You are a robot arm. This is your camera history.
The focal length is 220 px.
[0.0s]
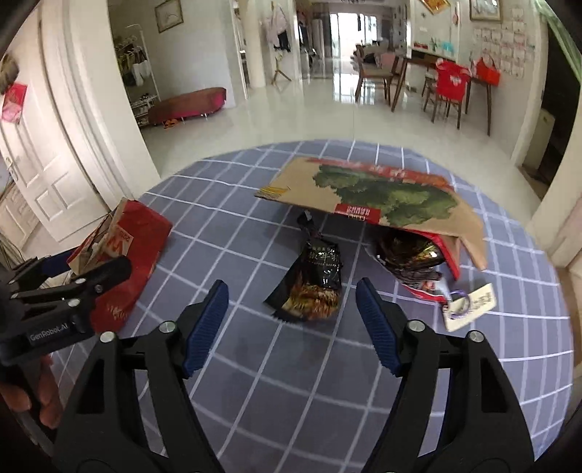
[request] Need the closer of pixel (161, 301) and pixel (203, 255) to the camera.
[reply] pixel (161, 301)
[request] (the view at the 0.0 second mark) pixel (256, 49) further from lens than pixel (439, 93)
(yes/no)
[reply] yes
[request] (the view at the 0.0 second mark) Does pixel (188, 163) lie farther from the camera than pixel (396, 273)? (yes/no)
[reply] yes
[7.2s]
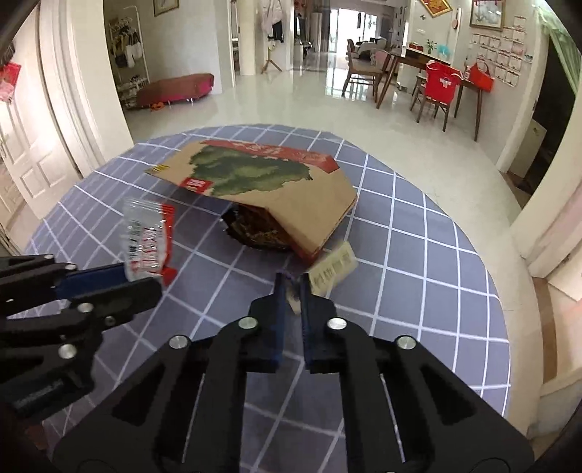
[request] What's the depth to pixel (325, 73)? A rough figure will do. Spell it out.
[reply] eleven feet
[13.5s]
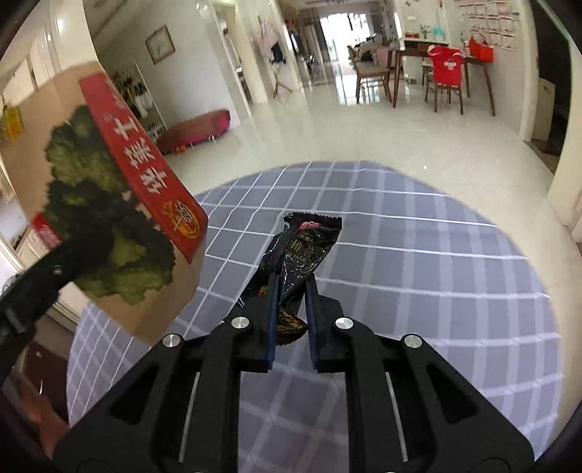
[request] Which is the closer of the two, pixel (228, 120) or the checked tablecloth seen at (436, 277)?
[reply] the checked tablecloth seen at (436, 277)
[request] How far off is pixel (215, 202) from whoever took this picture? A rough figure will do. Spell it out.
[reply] one foot
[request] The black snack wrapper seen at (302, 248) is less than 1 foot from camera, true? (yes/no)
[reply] yes
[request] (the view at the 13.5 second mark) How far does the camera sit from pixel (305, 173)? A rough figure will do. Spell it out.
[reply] one foot
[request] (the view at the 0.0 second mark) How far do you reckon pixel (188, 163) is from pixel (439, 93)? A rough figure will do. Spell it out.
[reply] nine feet
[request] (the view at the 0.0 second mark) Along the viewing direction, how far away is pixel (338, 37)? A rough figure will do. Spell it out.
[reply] eleven feet
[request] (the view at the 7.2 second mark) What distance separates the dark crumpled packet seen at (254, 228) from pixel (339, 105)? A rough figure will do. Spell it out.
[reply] eight feet
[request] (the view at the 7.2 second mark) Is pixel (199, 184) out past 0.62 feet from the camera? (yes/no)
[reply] no
